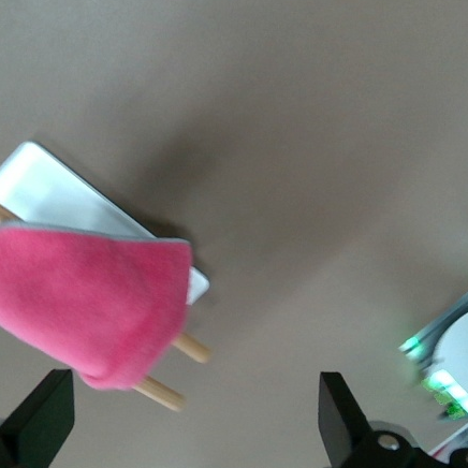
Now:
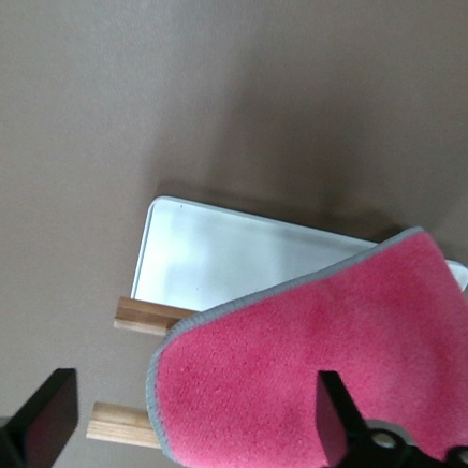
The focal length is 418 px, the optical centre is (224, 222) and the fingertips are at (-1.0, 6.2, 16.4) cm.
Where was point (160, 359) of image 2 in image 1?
out of view
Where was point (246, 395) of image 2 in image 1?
[31, 279]
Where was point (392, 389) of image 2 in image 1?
[117, 312]
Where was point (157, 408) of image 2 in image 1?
out of view
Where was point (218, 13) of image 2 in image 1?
[129, 55]
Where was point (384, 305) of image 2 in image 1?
[138, 269]
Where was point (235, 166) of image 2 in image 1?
[93, 148]
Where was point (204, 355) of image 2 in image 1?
[17, 246]
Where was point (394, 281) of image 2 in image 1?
[152, 261]
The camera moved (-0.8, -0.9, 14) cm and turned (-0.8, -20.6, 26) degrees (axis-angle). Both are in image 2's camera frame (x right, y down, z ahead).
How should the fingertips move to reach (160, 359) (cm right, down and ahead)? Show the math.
Match in image 1: out of view, so can't triangulate
Estimated depth ≈ 18.1 cm
Right of the camera = (x - centre x) * depth / focal length = (160 - 224) * 18.1 / 418 = -2.8 cm
Down from the camera = (y - centre y) * depth / focal length = (359 - 222) * 18.1 / 418 = 5.9 cm
Offset = (right, down, depth) - fingertips = (-2.8, 5.9, 18.1) - (-1.0, 6.2, 16.4) = (-1.8, -0.3, 1.7) cm
Would closing now pinch that exact spot? no
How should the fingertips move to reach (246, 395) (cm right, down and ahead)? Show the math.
Match in image 1: (31, 279)
Lens distortion: small
Corrected for the turn = (31, 279) rotated by (0.8, 20.6, -26) degrees = (227, 309)
Parallax in y = 309 - 395 = -86 px
Pixels from centre = 309 - 222 = 87 px
Depth = (focal length * move down - pixels from centre * move ahead) / parallax = (418 * (-0.9) - 87 * 14) / (-86) = (-376.2 - 1218) / (-86) = -1594.2 / (-86) = 18.5 cm
Right of the camera = (x - centre x) * depth / focal length = (246 - 224) * 18.5 / 418 = 1.0 cm
Down from the camera = (y - centre y) * depth / focal length = (395 - 222) * 18.5 / 418 = 7.7 cm
Offset = (right, down, depth) - fingertips = (1.0, 7.7, 18.5) - (-1.0, 6.2, 16.4) = (2.0, 1.5, 2.1) cm
Would closing now pinch that exact spot? no
